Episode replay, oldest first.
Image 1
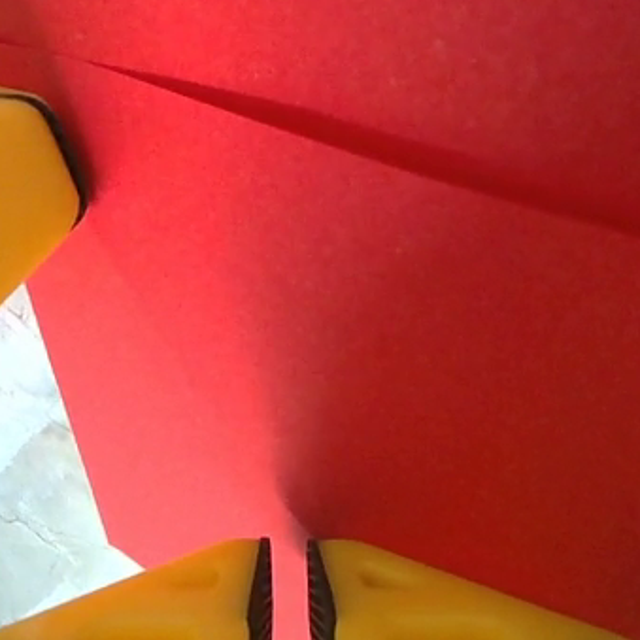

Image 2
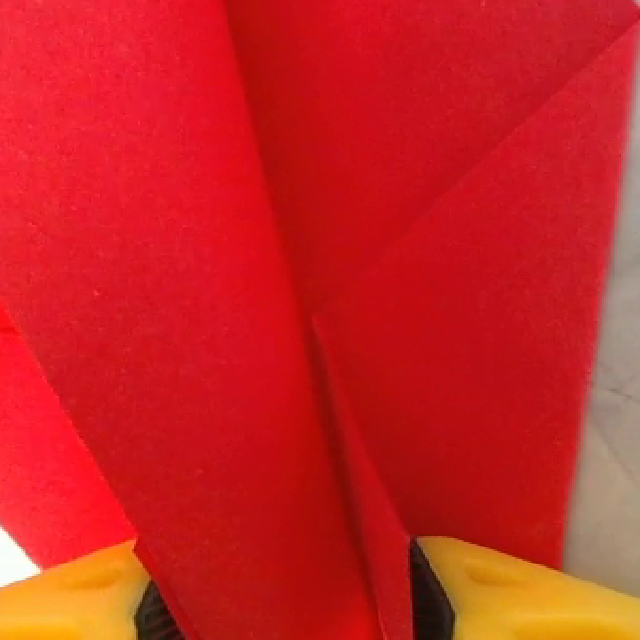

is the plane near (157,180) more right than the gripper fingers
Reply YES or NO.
NO
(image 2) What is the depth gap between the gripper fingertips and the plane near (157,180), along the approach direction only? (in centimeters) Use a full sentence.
Along the gripper's pointing direction, the plane near (157,180) lies ahead of the fingertips by 0.9 cm.
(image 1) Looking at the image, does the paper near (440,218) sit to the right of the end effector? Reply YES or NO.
YES
